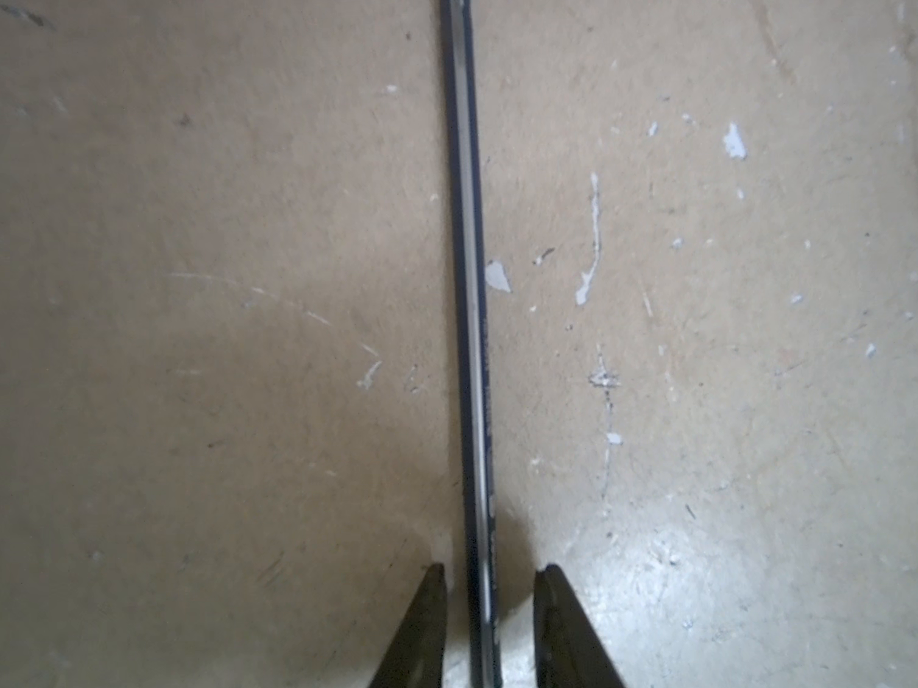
I can touch the smooth black pencil seen at (472,314) with my fingertips by moving 0.5 cm left, 5.3 cm up and 2.9 cm forward.
